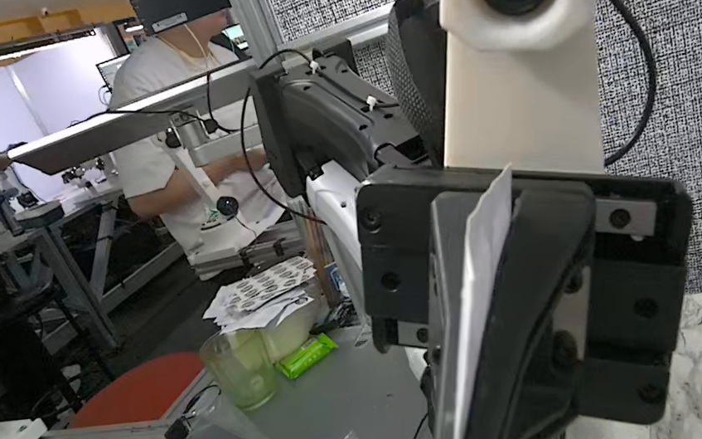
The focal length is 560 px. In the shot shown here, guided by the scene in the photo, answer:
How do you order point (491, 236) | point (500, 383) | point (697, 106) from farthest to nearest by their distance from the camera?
1. point (697, 106)
2. point (491, 236)
3. point (500, 383)

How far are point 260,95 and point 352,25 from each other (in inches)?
11.01

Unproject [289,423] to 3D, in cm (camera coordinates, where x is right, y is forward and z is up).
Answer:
(-7.6, 75.7, -25.5)

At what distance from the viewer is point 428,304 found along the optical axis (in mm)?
177

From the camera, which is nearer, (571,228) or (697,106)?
(571,228)

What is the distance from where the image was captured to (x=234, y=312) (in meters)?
0.92

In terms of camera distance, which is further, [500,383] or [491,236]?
[491,236]

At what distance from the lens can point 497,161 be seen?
0.530 ft

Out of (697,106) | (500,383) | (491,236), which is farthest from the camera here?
(697,106)

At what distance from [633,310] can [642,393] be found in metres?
0.03

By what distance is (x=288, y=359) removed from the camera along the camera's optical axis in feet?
2.88

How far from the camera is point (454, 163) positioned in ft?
0.55

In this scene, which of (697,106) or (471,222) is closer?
(471,222)

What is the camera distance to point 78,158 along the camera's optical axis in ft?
2.97

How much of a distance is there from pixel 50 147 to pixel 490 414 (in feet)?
2.94

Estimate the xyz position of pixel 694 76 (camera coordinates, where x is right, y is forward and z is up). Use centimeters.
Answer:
(40.6, 60.7, 15.7)

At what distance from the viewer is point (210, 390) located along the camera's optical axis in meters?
0.93

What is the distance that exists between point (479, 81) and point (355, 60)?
2.040 ft

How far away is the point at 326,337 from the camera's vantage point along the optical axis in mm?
911

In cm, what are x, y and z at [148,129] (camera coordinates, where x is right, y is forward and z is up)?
(-30.4, 93.0, 12.8)

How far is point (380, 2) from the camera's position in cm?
71.5

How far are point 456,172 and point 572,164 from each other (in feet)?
0.12

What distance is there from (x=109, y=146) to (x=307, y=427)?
1.644 feet
